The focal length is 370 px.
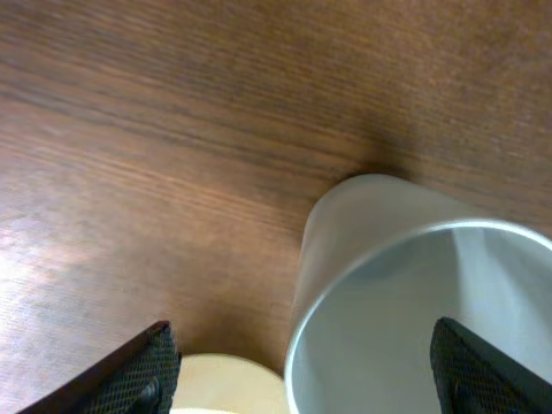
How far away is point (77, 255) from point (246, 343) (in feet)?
0.286

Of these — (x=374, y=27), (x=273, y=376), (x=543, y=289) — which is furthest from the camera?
(x=273, y=376)

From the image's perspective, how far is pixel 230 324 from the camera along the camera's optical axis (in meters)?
0.182

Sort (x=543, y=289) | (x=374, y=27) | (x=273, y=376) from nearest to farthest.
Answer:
(x=543, y=289) → (x=374, y=27) → (x=273, y=376)

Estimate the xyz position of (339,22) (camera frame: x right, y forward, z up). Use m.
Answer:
(0.024, 0.139, 0.070)

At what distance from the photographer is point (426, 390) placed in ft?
0.388

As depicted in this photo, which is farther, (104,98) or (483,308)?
(104,98)

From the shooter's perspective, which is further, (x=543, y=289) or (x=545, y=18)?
(x=545, y=18)

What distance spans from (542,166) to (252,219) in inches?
5.09

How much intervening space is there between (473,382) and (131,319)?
0.509 ft

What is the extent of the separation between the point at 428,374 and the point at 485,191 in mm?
84

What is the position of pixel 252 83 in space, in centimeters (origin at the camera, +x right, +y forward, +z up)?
(-0.9, 14.7, 4.8)

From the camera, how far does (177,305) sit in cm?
17.9

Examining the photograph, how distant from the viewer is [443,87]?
145 millimetres

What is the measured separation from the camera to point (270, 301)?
17.8 cm

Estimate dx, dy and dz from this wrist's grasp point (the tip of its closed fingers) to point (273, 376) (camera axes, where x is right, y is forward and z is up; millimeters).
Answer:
(-9, 92, -51)

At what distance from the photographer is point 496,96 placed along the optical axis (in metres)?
0.145

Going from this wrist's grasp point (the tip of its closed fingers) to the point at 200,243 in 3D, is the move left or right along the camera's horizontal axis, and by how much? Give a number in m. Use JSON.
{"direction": "left", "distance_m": 0.040}

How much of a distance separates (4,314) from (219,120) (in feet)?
0.447

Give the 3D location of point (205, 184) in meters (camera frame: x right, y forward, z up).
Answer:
(-0.029, 0.160, 0.009)

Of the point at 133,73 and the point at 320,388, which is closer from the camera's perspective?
the point at 320,388

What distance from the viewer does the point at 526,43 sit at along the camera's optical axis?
0.454 ft

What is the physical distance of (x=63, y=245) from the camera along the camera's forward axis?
6.71 inches

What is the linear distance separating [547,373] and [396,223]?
0.062 metres

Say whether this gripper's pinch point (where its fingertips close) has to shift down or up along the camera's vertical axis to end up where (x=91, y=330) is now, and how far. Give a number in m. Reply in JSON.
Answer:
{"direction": "down", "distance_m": 0.025}

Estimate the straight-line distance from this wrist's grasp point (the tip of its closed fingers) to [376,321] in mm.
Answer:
65

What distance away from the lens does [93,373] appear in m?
0.070
